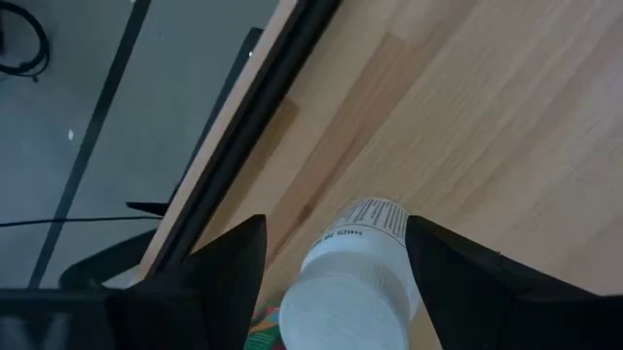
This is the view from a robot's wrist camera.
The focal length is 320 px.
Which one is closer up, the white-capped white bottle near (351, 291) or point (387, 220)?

The white-capped white bottle near (351, 291)

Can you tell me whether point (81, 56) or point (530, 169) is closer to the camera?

Point (530, 169)

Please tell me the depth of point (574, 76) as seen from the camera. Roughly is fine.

Approximately 15 cm

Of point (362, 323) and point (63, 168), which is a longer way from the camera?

Point (63, 168)

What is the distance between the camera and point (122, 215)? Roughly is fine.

Approximately 146 cm

